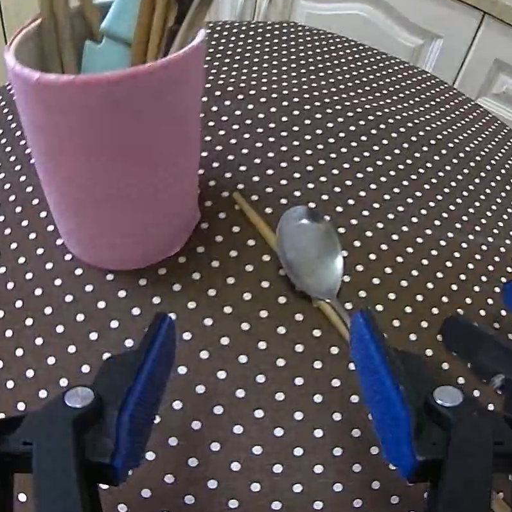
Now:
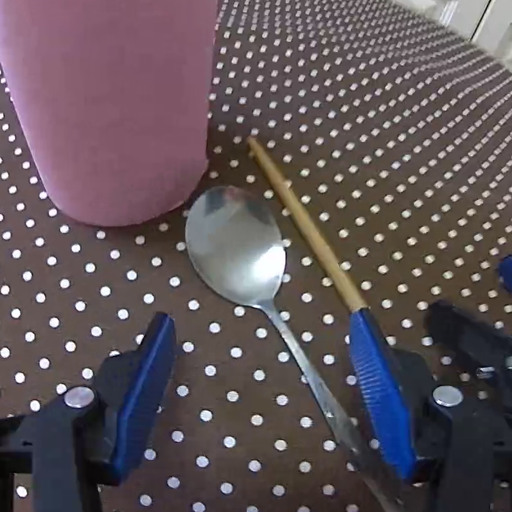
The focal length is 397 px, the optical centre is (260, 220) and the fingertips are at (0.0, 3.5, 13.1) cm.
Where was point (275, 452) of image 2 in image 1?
[253, 456]
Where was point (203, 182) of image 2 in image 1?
[195, 232]
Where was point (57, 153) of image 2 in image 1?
[72, 211]
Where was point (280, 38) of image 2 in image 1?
[267, 93]
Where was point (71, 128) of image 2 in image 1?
[84, 194]
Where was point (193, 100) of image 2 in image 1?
[184, 169]
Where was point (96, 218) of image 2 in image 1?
[105, 263]
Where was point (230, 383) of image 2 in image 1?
[218, 399]
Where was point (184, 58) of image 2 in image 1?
[175, 138]
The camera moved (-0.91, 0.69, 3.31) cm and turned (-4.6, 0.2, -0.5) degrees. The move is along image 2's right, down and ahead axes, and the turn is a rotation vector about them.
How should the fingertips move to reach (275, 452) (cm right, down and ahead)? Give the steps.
Match in image 1: (253, 456)
Lens distortion: too large to triangulate
Depth: about 12.5 cm
Right of the camera: about 0.5 cm
Down from the camera: about 8.3 cm
Offset = (right, down, depth) - fingertips = (0.5, 8.3, 12.5) - (0.0, 3.5, 13.1) = (0.5, 4.8, -0.6) cm
Between the fingers? no
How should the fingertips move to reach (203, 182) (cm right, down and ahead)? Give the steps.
Match in image 1: (195, 232)
Lens distortion: small
Corrected for the turn = (195, 232) rotated by (4.6, -0.2, 0.5) degrees = (194, 200)
Parallax in y = 200 - 182 = 18 px
Pixels from centre = 200 - 220 = -20 px
Depth = (focal length * move down - pixels from centre * move ahead) / parallax = (397 * 0.69 - (-20) * 3.31) / 18 = (273.93 - (-66.2)) / 18 = 340.13 / 18 = 18.9 cm
Right of the camera = (x - centre x) * depth / focal length = (203 - 260) * 18.9 / 397 = -2.7 cm
Down from the camera = (y - centre y) * depth / focal length = (182 - 220) * 18.9 / 397 = -1.8 cm
Offset = (right, down, depth) - fingertips = (-2.7, -1.8, 18.9) - (0.0, 3.5, 13.1) = (-2.7, -5.3, 5.8) cm
Between the fingers? no
